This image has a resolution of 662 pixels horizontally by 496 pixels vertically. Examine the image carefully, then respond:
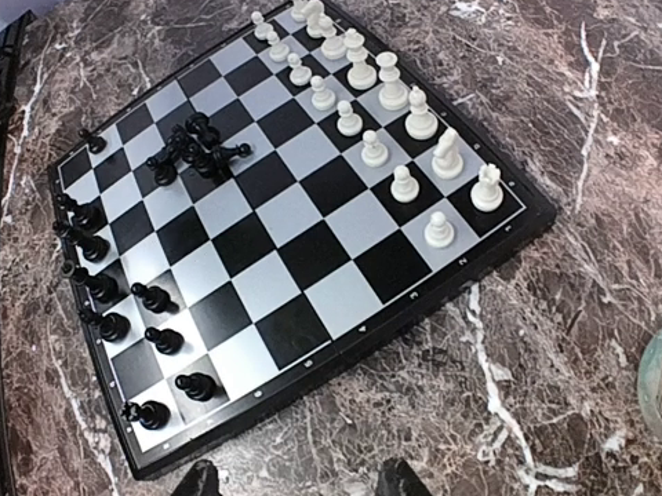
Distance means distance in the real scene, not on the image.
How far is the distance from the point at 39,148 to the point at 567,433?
0.493 metres

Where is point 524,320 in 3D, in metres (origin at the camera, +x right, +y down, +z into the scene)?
(0.105, 0.039, 0.239)

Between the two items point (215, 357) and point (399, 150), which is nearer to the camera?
point (215, 357)

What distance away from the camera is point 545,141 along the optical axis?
0.277 m

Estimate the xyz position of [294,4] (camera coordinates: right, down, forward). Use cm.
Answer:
(-2.7, -19.5, 34.5)

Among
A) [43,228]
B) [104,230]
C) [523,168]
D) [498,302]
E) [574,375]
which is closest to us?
[574,375]

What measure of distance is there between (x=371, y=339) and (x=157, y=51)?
347mm

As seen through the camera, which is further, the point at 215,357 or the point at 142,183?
the point at 142,183

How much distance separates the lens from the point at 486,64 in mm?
312

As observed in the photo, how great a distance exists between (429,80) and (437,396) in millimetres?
212

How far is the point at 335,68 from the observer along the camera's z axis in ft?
1.044

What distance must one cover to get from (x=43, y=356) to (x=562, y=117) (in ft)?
1.325

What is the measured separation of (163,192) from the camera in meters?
0.311

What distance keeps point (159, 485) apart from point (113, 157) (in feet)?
0.801

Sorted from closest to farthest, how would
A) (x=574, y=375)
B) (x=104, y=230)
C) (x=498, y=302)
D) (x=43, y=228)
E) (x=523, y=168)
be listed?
(x=574, y=375)
(x=498, y=302)
(x=523, y=168)
(x=104, y=230)
(x=43, y=228)

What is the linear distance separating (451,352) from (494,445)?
0.055 meters

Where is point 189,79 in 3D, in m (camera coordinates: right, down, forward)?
(-0.113, -0.137, 0.354)

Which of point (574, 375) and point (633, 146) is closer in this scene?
point (574, 375)

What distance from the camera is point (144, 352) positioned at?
26.6 centimetres

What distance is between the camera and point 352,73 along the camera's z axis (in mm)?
302

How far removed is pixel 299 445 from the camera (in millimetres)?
240

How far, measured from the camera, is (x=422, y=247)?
252 mm

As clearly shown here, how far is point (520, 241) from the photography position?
24.2cm
